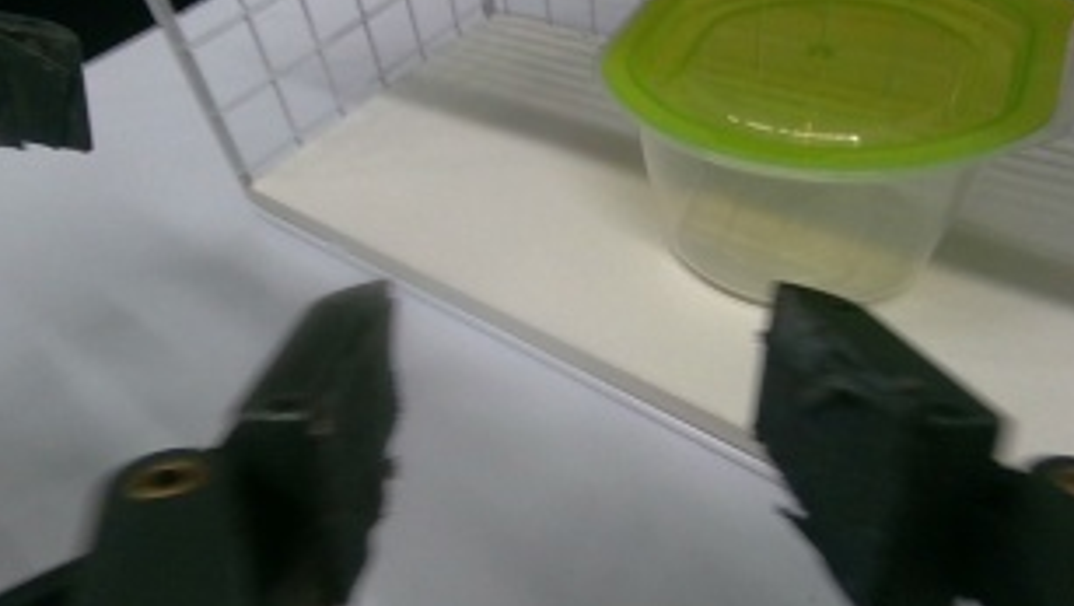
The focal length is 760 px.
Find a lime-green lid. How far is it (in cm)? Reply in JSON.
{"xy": [841, 61], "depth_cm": 18.9}
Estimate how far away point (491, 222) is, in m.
0.258
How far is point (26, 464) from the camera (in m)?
0.233
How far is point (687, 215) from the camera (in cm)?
20.5
